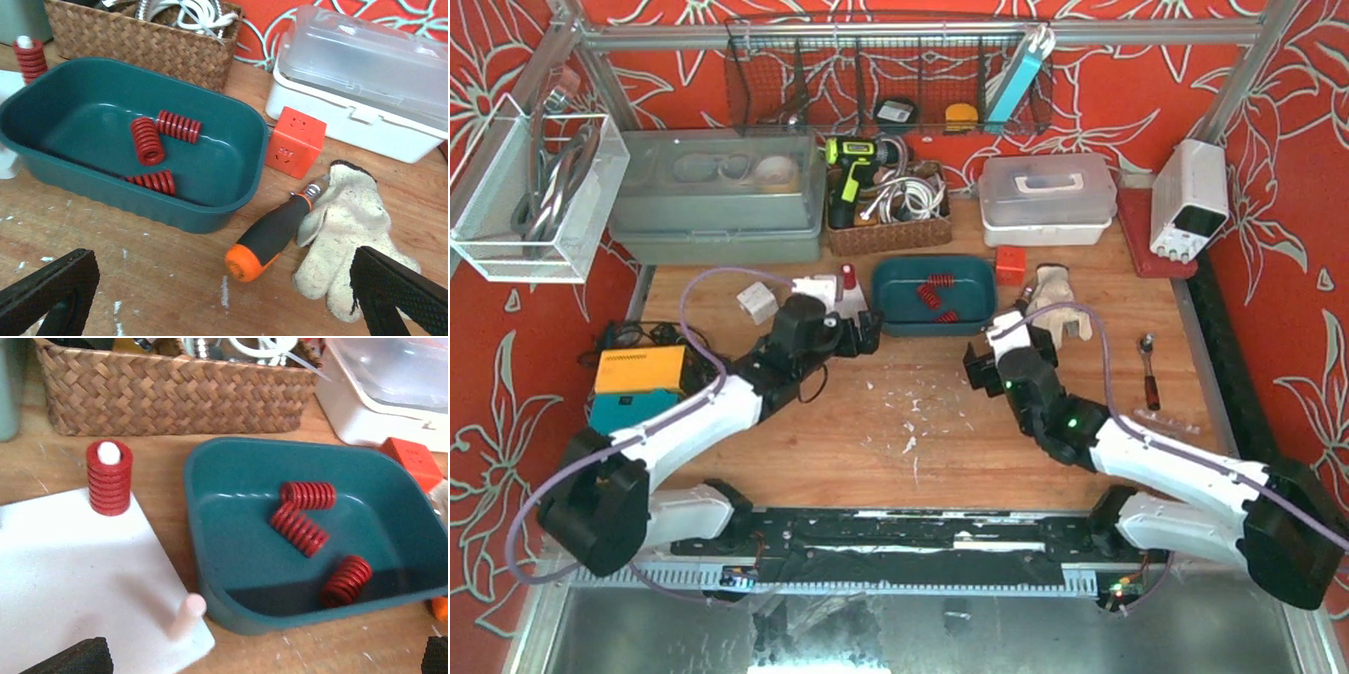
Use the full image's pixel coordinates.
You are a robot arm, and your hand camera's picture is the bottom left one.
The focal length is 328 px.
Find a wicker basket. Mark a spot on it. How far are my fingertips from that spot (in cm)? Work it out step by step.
Where the fingertips would meet: at (266, 653), depth ~ 9.5 cm
Wicker basket: at (173, 392), depth ~ 29.1 cm
Ahead = object depth - fingertip depth = 29.1 - 9.5 = 19.6 cm
Right of the fingertips ~ -8.1 cm
Down from the fingertips ~ -16.4 cm
Straight-line distance = sqrt(ahead**2 + right**2 + down**2) = sqrt(19.6**2 + (-8.1)**2 + (-16.4)**2) = 26.8 cm
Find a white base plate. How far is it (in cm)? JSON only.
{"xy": [64, 576], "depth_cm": 21.9}
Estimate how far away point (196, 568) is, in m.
0.241
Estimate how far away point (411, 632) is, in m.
0.317
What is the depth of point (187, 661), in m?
0.224
